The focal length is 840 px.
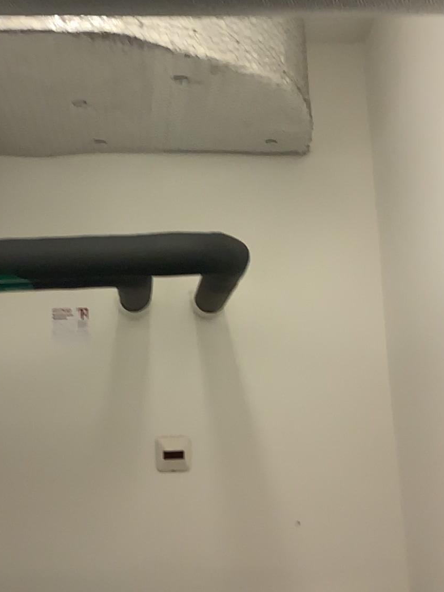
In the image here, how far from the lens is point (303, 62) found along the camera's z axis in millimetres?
2443

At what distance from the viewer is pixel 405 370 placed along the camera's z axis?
2173mm

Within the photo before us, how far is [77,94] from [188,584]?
1.26 meters

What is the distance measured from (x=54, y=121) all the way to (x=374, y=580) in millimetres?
1433

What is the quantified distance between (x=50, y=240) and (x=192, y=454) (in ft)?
2.99

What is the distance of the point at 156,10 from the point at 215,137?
127 cm

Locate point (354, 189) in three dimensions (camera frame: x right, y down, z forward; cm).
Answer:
(38, -30, 240)

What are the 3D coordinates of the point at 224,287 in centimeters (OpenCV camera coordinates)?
(0, -2, 166)

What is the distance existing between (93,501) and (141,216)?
757mm

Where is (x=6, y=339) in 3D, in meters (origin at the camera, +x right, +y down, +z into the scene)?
(-0.57, 0.11, 2.22)

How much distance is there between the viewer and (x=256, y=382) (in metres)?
2.29

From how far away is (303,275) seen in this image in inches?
92.6

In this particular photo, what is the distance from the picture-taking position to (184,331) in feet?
7.45

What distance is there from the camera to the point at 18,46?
1.59 m

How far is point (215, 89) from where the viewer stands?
1.87 m

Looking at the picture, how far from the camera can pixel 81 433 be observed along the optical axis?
2.22 meters

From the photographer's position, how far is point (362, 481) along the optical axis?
7.54ft
